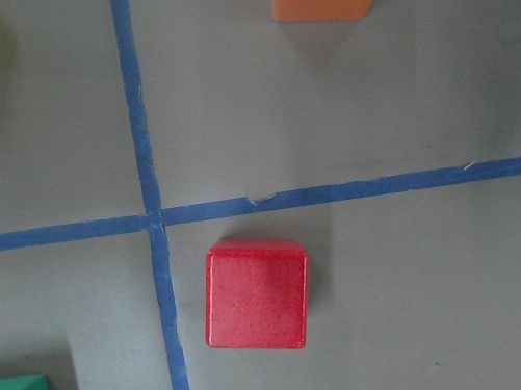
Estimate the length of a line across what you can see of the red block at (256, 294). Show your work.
Actual size ≈ 4.8 cm
Edge pixels: (206, 293), (306, 295)
Size in pixels = √((306 - 206)² + (295 - 293)²) = 100 px
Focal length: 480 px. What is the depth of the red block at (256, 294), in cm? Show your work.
Distance from the camera = focal length × actual size / size in pixels = 480 × 4.8 / 100 = 23.0 cm
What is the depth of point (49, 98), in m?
0.269
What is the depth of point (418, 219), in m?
0.277
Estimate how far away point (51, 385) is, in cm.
28.9
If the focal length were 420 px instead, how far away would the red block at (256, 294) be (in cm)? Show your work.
Distance from the camera = focal length × actual size / size in pixels = 420 × 4.8 / 100 = 20.2 cm
